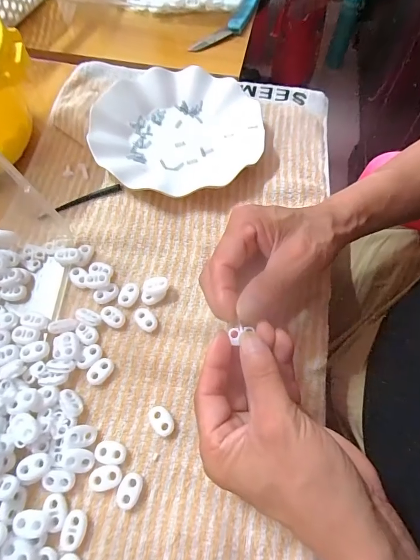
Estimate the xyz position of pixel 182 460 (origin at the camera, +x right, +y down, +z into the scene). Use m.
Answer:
(-0.020, 0.131, 0.254)

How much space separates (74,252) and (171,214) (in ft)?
0.322

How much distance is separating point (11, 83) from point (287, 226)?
0.881ft

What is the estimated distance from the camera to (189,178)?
35.8 cm

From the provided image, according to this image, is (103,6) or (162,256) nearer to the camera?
(162,256)

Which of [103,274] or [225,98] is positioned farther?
[225,98]

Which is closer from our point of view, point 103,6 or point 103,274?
point 103,274

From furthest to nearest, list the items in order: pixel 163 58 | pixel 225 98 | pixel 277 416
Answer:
pixel 163 58 > pixel 225 98 > pixel 277 416

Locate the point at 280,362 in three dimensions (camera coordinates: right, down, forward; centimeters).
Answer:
(4.9, 5.7, 24.1)

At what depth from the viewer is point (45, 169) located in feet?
1.216

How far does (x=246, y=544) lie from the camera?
23.2cm

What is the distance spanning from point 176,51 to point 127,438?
49.4 centimetres

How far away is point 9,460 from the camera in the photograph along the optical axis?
246mm

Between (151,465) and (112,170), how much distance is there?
26.4cm

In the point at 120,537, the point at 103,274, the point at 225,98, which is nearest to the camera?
the point at 120,537

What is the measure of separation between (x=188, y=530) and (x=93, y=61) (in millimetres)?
516

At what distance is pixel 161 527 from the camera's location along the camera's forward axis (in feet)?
0.779

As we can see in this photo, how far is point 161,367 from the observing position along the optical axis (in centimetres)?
28.1

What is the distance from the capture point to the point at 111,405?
27.2cm

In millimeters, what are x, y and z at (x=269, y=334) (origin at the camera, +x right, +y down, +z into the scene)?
(40, 37, 237)

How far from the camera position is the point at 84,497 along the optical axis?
9.59 inches

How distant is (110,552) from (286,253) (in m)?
0.233

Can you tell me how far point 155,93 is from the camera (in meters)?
0.410
